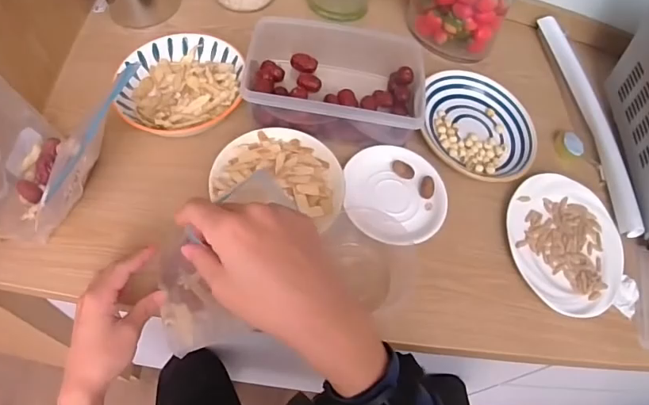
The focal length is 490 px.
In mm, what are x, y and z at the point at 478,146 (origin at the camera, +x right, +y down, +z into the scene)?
(207, -77, 622)

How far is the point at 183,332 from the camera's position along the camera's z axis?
0.480m

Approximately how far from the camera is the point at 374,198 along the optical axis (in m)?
0.577

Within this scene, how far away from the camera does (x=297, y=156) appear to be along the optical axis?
0.573 m

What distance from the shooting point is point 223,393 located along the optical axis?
746 mm

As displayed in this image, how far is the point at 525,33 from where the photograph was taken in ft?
2.485

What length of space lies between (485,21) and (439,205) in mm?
297

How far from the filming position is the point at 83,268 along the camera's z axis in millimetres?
490

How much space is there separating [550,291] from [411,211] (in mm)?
201

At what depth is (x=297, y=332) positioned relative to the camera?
0.301m

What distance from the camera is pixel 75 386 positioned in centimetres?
36.6

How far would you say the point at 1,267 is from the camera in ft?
1.612

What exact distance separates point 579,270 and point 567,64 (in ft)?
1.110

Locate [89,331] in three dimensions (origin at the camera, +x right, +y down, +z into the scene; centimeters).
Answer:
(-20.8, 11.6, 38.9)

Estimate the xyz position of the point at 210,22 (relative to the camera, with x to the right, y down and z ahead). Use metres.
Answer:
(-0.164, -0.286, 0.716)
